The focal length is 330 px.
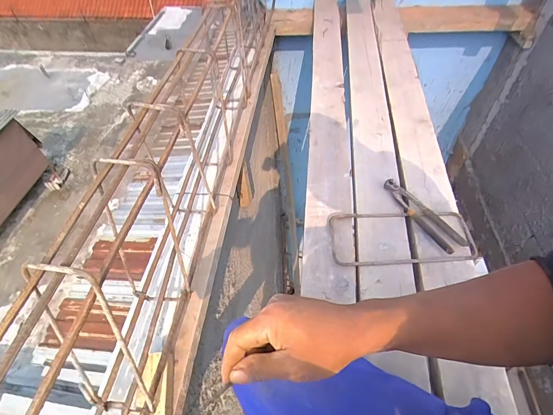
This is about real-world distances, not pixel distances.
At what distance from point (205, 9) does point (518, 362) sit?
3.414ft

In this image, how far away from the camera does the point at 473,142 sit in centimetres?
202.3

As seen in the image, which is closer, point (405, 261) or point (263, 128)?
point (405, 261)

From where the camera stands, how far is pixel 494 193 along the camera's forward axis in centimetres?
177.3

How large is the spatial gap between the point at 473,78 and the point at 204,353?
2.08 meters

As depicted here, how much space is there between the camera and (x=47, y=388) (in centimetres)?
32.7

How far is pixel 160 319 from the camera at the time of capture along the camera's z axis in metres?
0.67

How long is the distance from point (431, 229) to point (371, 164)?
0.778ft

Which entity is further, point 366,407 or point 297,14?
point 297,14

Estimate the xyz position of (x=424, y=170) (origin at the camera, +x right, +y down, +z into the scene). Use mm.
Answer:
(379, -94, 837)

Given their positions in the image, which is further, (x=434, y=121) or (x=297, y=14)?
(x=434, y=121)

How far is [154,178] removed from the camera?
507 millimetres

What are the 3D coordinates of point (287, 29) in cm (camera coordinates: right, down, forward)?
(4.9, -78.3, 144.6)

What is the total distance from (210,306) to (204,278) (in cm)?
23.7

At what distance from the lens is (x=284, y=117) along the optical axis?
80.12 inches

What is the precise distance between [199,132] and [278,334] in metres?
0.88

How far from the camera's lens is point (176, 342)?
0.62 m

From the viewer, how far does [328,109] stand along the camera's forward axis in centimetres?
102.9

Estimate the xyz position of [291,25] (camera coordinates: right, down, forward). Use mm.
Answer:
(65, -789, 1420)

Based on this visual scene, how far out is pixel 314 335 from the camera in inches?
11.48

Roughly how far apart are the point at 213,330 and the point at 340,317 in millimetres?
729

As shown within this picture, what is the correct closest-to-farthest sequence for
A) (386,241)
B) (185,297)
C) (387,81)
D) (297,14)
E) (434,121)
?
1. (185,297)
2. (386,241)
3. (387,81)
4. (297,14)
5. (434,121)

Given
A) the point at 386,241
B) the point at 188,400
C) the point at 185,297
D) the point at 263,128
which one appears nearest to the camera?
the point at 185,297
